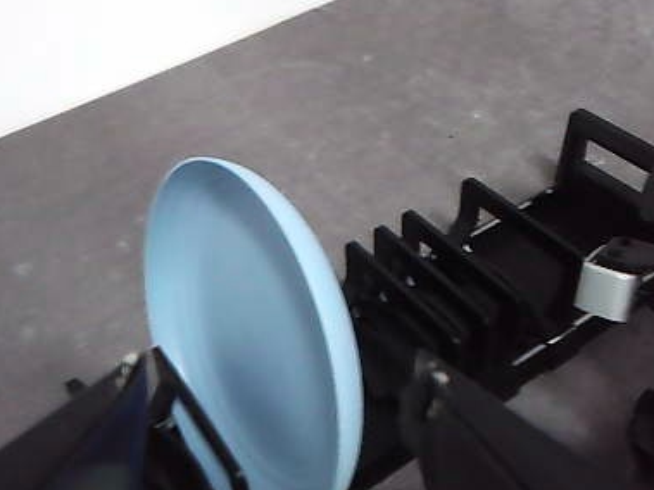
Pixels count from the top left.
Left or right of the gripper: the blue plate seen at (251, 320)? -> left
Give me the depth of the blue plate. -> 440 mm
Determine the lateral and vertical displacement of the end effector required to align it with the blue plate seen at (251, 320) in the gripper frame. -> 17 mm left, 134 mm down
